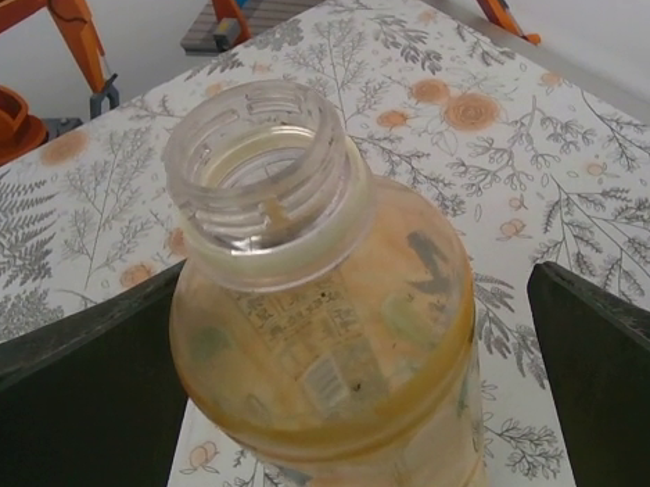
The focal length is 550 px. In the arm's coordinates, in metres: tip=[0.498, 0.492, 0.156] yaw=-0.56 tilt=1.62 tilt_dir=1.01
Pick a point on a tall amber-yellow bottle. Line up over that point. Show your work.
Tall amber-yellow bottle: at (345, 343)
Spot straight below the gripper: (420, 447)
Error right in the picture ≈ 0.003 m
Error up in the picture ≈ -0.043 m, ignoring height (the point only appears above the landing spot because of the viewpoint)
Picture right, in the arm's axes = (cos(yaw), sin(yaw)) = (cos(-0.56), sin(-0.56)) = (0.847, -0.531)
Picture up, in the arm's axes = (-sin(yaw), cos(yaw)) = (0.531, 0.847)
Move = error right · picture right + error up · picture up = 0.003 · (0.847, -0.531) + (-0.043) · (0.531, 0.847) = (-0.020, -0.038) m
Target = tip + move = (0.498, 0.492) + (-0.020, -0.038) = (0.478, 0.454) m
Length of the move = √((-0.020)² + (-0.038)²) = 0.043 m
Already lined up (within 0.02 m)? 0.043 ≥ 0.02, so no
